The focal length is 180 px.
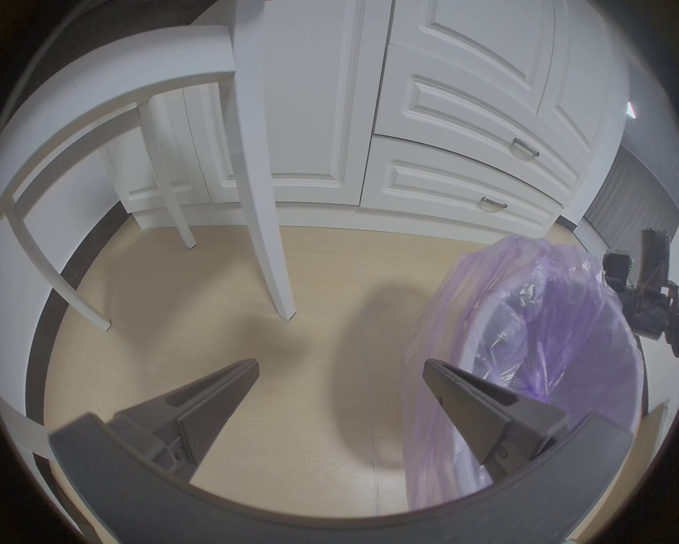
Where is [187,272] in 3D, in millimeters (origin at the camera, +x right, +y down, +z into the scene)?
(-380, -2, 380)

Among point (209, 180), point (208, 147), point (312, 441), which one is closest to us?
point (312, 441)

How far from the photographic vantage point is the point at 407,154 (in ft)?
1.141

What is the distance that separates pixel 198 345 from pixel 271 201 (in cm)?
30.9

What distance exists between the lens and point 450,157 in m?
0.338

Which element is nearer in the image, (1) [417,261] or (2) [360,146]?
(2) [360,146]

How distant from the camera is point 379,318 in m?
0.354

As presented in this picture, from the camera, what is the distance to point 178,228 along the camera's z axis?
0.378 metres

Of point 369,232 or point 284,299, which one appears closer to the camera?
point 284,299

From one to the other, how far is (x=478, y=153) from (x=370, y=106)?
27.4 centimetres

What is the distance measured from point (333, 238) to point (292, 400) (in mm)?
386

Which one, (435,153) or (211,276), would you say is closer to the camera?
(435,153)

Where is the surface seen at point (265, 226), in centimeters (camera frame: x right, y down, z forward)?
(-7.4, -4.7, 17.6)

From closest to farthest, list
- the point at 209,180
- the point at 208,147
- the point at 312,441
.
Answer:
the point at 312,441 → the point at 208,147 → the point at 209,180

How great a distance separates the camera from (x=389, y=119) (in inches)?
11.43

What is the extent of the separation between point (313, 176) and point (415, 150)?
0.778ft

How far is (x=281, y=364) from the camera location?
282mm

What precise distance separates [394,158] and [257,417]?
1.816ft

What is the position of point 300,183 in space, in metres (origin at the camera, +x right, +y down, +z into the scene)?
(-0.093, -0.213, 0.406)

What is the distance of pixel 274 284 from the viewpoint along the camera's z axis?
0.808 ft

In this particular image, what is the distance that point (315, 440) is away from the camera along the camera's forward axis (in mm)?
213

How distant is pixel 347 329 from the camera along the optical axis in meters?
0.335

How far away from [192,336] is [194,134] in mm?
434
